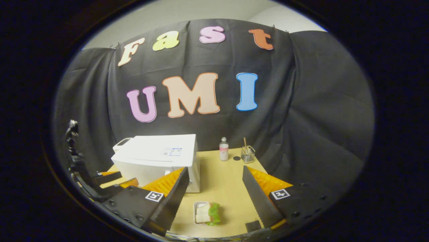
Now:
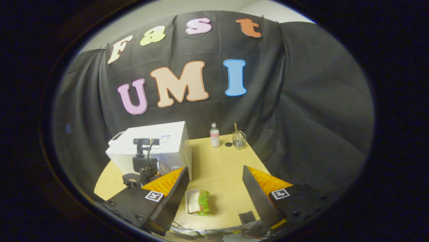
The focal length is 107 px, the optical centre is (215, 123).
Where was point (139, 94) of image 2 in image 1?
[149, 102]
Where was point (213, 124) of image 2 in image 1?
[223, 138]
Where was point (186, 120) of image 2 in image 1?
[196, 133]
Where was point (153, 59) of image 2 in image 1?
[166, 67]
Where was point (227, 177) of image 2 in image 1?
[235, 190]
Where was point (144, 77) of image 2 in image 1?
[155, 84]
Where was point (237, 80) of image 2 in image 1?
[248, 95]
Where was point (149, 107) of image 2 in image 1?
[159, 116]
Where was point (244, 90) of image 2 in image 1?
[254, 105]
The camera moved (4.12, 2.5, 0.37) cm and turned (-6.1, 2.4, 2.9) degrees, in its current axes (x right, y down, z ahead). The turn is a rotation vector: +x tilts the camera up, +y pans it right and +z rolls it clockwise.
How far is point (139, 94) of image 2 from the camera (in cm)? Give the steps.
Same point in image 1: (149, 102)
Lens distortion: too large to triangulate
Depth ≈ 63.0 cm
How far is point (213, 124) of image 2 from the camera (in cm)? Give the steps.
Same point in image 1: (223, 138)
Lens distortion: small
Corrected for the turn = (223, 138) rotated by (6.1, -2.4, -2.9) degrees = (219, 126)
Disparity in x = 219 - 213 = 6 px, too small to triangulate
Depth ≈ 70.4 cm
